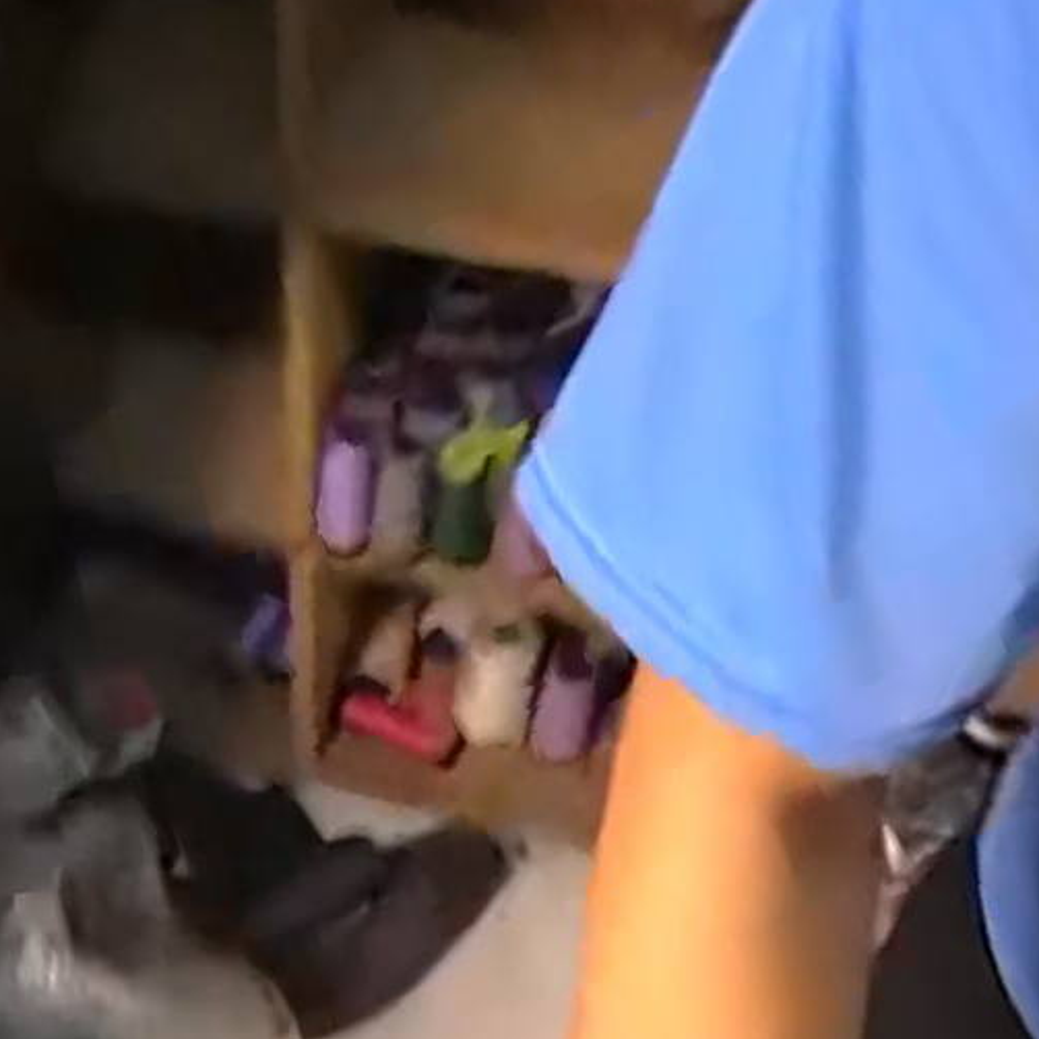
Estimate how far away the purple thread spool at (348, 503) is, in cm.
113.3
